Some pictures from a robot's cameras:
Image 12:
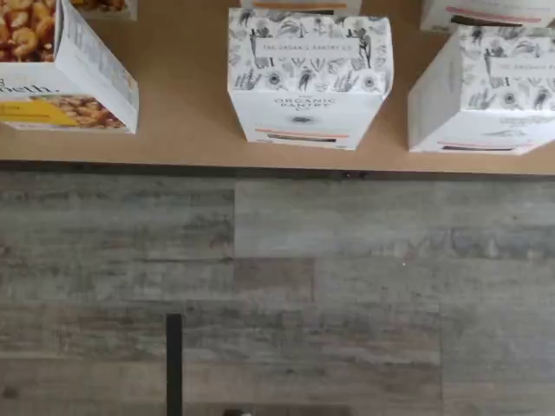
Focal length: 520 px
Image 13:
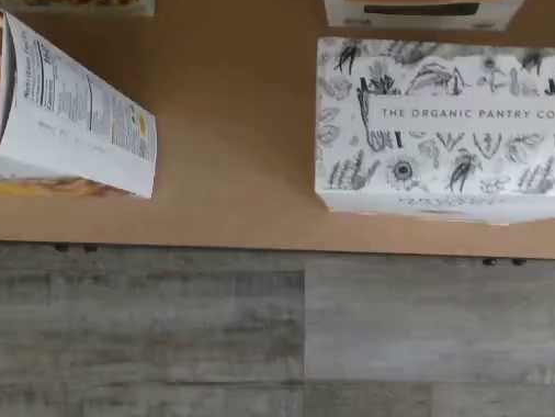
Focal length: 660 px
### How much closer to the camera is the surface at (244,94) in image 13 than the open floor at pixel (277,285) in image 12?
173 mm

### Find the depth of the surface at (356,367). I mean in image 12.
about 619 mm

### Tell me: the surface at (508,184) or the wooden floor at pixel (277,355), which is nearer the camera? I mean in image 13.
the surface at (508,184)

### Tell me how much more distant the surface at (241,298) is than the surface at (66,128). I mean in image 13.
about 209 mm

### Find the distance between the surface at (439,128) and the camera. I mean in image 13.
about 256 mm

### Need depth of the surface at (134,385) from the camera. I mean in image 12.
about 623 mm

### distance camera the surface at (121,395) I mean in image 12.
about 622 mm

